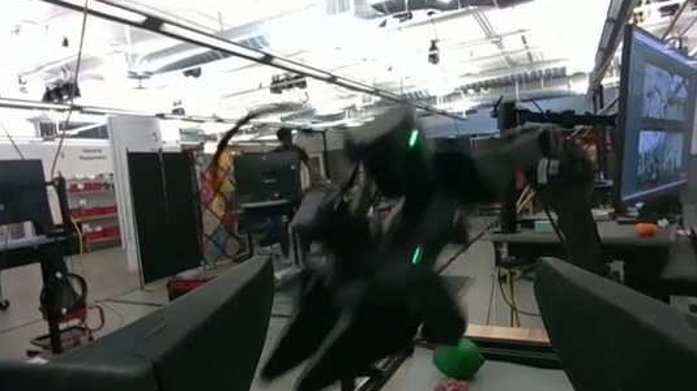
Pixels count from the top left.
Prompt: How far is the surface at (674, 120) from me, looking through this camera? Round it. Reply in plain English.
Response: From the lens, the surface at (674, 120) is about 1.3 m away.

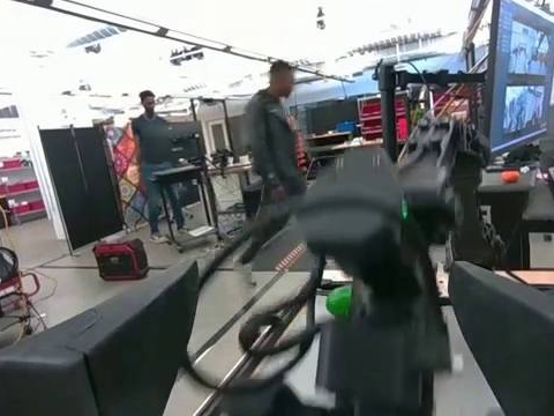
Prompt: How far is the surface at (115, 38) from me, looking through this camera? Round it. Reply in plain English.
Response: From the lens, the surface at (115, 38) is about 5.3 m away.

